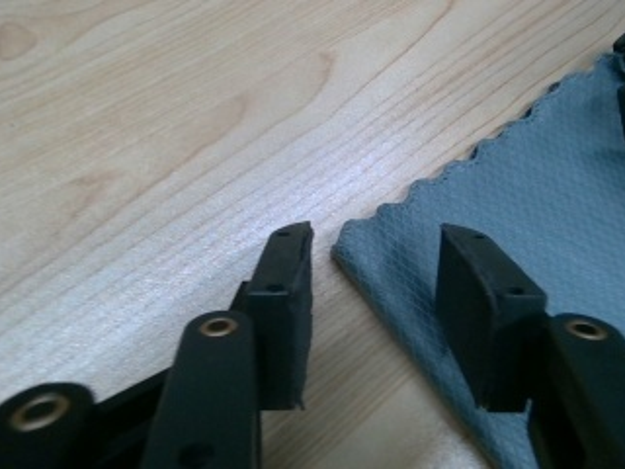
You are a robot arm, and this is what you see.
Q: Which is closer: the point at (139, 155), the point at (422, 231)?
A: the point at (422, 231)
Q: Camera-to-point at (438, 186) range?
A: 4.2 inches
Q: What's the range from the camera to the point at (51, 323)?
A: 4.1 inches
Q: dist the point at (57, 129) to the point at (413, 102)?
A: 4.3 inches
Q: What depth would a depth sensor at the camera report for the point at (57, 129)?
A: 4.9 inches
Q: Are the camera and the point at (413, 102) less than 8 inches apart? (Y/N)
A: Y
